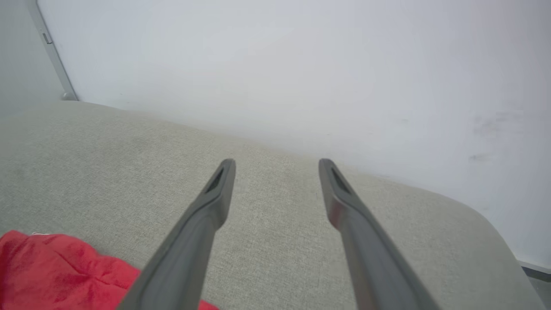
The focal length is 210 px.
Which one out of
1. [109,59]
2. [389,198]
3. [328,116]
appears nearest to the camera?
[389,198]

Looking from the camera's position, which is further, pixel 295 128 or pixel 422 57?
pixel 295 128

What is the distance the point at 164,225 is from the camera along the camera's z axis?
0.912ft

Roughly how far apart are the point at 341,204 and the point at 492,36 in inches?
21.91

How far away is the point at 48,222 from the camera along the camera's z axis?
10.29 inches

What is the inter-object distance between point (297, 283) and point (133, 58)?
78.7cm

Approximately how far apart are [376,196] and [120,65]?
862 millimetres

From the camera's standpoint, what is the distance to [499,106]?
44.1 cm

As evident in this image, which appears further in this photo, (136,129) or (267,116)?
(267,116)

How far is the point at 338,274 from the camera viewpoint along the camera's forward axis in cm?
25.4

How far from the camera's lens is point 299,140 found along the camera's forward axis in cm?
64.2

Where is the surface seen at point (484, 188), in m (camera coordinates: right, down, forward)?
(0.567, 0.096, 0.549)

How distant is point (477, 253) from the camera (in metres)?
0.310

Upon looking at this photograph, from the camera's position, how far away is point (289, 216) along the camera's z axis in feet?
1.034

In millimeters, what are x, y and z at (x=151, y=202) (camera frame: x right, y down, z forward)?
(-179, 71, 306)

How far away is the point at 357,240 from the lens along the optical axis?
0.070m

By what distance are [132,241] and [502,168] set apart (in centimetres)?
79.2

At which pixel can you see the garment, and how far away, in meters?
(60, 275), 0.198 meters
